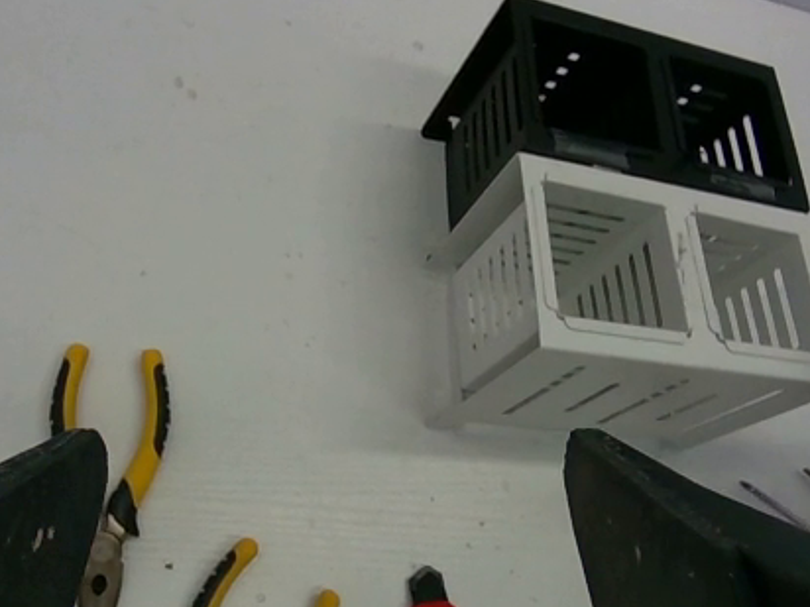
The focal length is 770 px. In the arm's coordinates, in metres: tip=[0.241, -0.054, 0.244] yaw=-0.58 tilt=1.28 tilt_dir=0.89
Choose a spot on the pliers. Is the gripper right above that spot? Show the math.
Pliers: at (103, 576)
Spot straight below the gripper: (188, 579)
Gap right in the picture: about -0.040 m
Gap up in the picture: about 0.000 m
Picture right, in the arm's axes = (cos(yaw), sin(yaw)) = (cos(-0.58), sin(-0.58)) = (0.836, -0.548)
Picture up, in the arm's axes = (-sin(yaw), cos(yaw)) = (0.548, 0.836)
Move = gap right * picture right + gap up * picture up = -0.040 * (0.836, -0.548) + 0.000 * (0.548, 0.836) = (-0.033, 0.022) m
Target = tip + move = (0.241, -0.054) + (-0.033, 0.022) = (0.208, -0.032) m
Length of the move = sqrt((-0.033)^2 + 0.022^2) = 0.040 m
Lined up (within 0.02 m)? 0.040 >= 0.02, so no
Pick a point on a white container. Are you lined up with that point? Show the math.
White container: at (626, 305)
Spot straight below the gripper: (188, 579)
Gap right in the picture: about 0.214 m
Gap up in the picture: about 0.142 m
Picture right, in the arm's axes = (cos(yaw), sin(yaw)) = (cos(-0.58), sin(-0.58)) = (0.836, -0.548)
Picture up, in the arm's axes = (-sin(yaw), cos(yaw)) = (0.548, 0.836)
Move = gap right * picture right + gap up * picture up = 0.214 * (0.836, -0.548) + 0.142 * (0.548, 0.836) = (0.257, 0.001) m
Target = tip + move = (0.241, -0.054) + (0.257, 0.001) = (0.498, -0.053) m
Length of the move = sqrt(0.257^2 + 0.001^2) = 0.257 m
Lined up (within 0.02 m)? 0.257 >= 0.02, so no
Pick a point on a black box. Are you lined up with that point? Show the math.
Black box: at (557, 83)
Spot straight below the gripper: (188, 579)
Gap right in the picture: about 0.189 m
Gap up in the picture: about 0.289 m
Picture right, in the arm's axes = (cos(yaw), sin(yaw)) = (cos(-0.58), sin(-0.58)) = (0.836, -0.548)
Picture up, in the arm's axes = (-sin(yaw), cos(yaw)) = (0.548, 0.836)
Move = gap right * picture right + gap up * picture up = 0.189 * (0.836, -0.548) + 0.289 * (0.548, 0.836) = (0.316, 0.138) m
Target = tip + move = (0.241, -0.054) + (0.316, 0.138) = (0.557, 0.084) m
Length of the move = sqrt(0.316^2 + 0.138^2) = 0.345 m
Lined up (within 0.02 m)? 0.345 >= 0.02, so no
